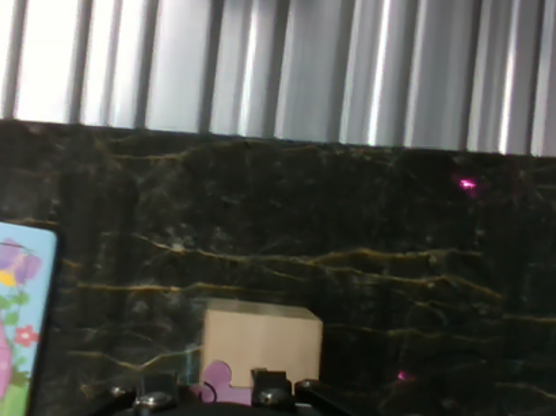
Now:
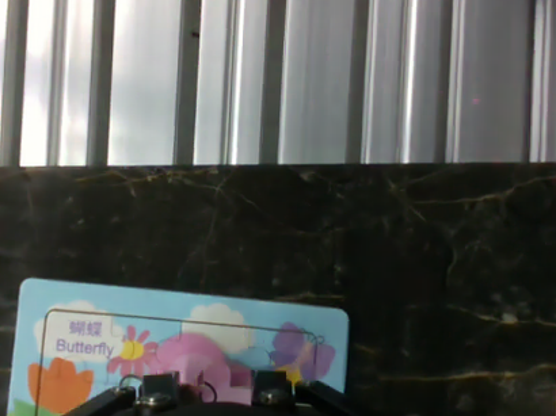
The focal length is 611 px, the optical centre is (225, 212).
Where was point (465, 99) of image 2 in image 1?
[161, 83]
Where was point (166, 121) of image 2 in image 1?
out of view
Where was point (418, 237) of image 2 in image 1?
[116, 183]
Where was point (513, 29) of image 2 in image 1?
[200, 34]
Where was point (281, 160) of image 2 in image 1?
[19, 118]
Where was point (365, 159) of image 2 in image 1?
[83, 122]
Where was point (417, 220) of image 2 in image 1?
[116, 169]
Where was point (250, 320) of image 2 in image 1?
out of view
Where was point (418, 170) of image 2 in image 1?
[120, 132]
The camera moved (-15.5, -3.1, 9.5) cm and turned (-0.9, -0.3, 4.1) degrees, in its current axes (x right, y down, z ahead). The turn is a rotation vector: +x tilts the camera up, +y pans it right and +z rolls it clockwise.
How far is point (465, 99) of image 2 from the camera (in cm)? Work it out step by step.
Same point in image 1: (161, 83)
Lens distortion: small
Without the rotation = (161, 83) rotated by (0.9, 0.3, -4.1) degrees = (155, 78)
Disparity in x = 155 - 465 = -310 px
Pixels from centre = 155 - 225 = -70 px
Depth = (focal length × move right - pixels from centre × move ahead) / disparity = (611 × (-15.5) - (-70) × 9.5) / (-310) = (-9470.5 - (-665)) / (-310) = -8805.5 / (-310) = 28.4 cm
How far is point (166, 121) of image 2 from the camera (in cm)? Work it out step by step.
Same point in image 1: out of view, so can't triangulate
Depth ≈ 28.3 cm
